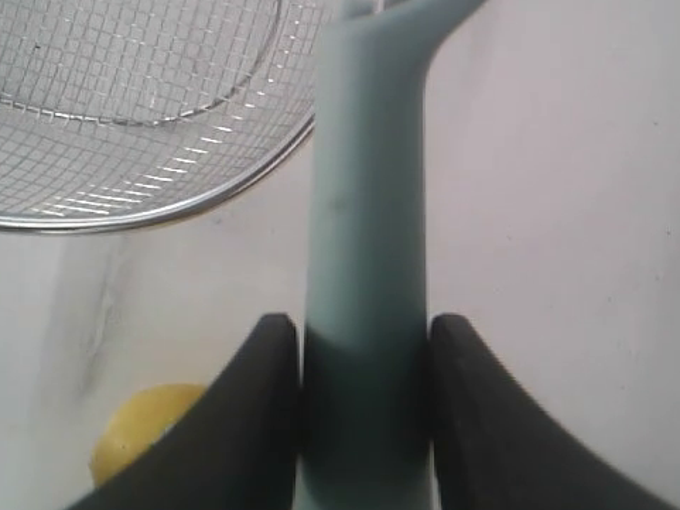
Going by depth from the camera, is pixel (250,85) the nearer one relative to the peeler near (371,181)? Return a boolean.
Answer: False
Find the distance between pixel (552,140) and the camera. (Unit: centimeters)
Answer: 28.1 cm.
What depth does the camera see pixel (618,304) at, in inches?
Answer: 11.0 in.
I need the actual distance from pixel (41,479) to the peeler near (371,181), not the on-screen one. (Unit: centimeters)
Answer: 26.2 cm.
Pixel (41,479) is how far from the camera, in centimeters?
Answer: 31.2 cm.
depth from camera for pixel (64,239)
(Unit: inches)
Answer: 12.3 in.
